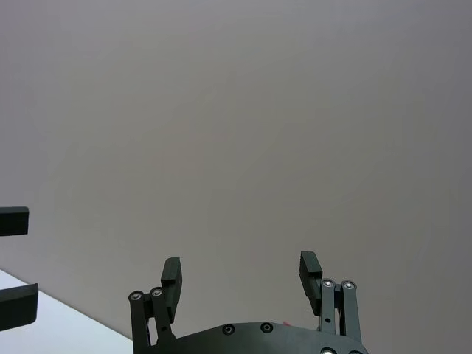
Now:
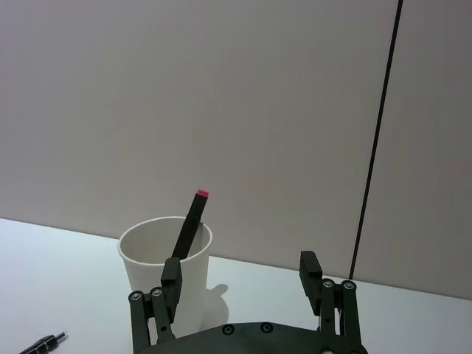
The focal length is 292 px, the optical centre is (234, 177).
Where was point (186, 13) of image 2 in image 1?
[308, 85]
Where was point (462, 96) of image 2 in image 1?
out of view
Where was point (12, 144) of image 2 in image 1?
[49, 184]
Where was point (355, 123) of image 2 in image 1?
out of view
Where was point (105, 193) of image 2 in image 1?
[134, 271]
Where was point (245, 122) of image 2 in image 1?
[354, 231]
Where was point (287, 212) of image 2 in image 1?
out of view
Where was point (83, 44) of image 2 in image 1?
[170, 95]
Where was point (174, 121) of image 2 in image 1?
[253, 205]
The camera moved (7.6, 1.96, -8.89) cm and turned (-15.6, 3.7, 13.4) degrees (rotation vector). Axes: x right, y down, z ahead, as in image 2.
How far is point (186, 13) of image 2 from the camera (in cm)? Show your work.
In image 1: (308, 85)
Lens distortion: small
Without the rotation = (308, 85) rotated by (15.6, -3.7, -13.4) degrees = (261, -26)
Disparity in x = 261 - 186 = 75 px
Pixels from centre = 261 - 234 = 27 px
Depth = (focal length * move right - pixels from centre * move ahead) / disparity = (292 * 7.6 - 27 * (-8.89)) / 75 = (2219.2 - (-240.03)) / 75 = 2459.23 / 75 = 32.8 cm
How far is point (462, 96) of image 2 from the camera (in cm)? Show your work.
In image 1: out of view, so can't triangulate
Depth: about 28.1 cm
